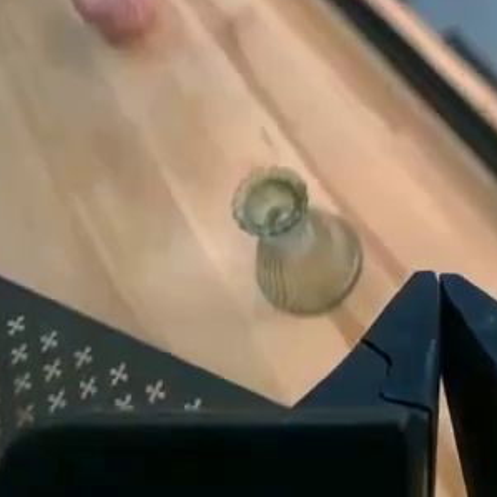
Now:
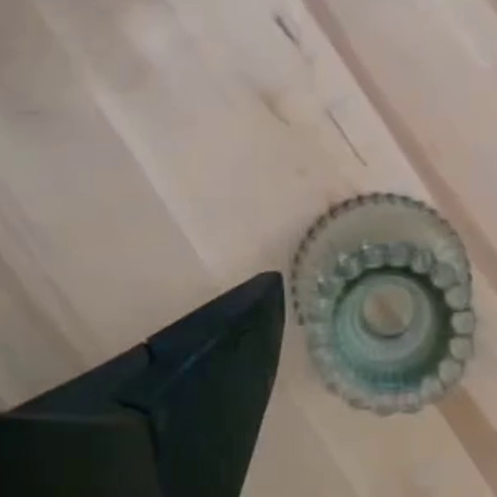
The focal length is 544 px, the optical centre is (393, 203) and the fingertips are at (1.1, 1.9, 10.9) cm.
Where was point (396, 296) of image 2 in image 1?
[278, 197]
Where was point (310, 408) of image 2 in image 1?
[249, 310]
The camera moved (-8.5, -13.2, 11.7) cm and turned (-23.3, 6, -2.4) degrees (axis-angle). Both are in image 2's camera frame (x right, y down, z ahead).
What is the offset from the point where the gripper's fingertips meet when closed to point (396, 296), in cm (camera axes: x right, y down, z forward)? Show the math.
Same point in image 1: (278, 197)
Lens distortion: small
Corrected for the turn = (278, 197) rotated by (23.3, -6, 2.4) degrees = (207, -50)
Parallax in y = -50 - 296 = -346 px
Pixels from centre = -50 - 203 = -253 px
Depth = (focal length * move down - pixels from centre * move ahead) / parallax = (544 * (-13.2) - (-253) * 11.7) / (-346) = (-7180.8 - (-2960.1)) / (-346) = -4220.7 / (-346) = 12.2 cm
Right of the camera = (x - centre x) * depth / focal length = (396 - 393) * 12.2 / 544 = 0.1 cm
Down from the camera = (y - centre y) * depth / focal length = (296 - 203) * 12.2 / 544 = 2.1 cm
From the fingertips = (right, down, depth) - fingertips = (0.1, 2.1, 12.2) - (1.1, 1.9, 10.9) = (-1.0, 0.2, 1.3) cm
Between the fingers? maybe
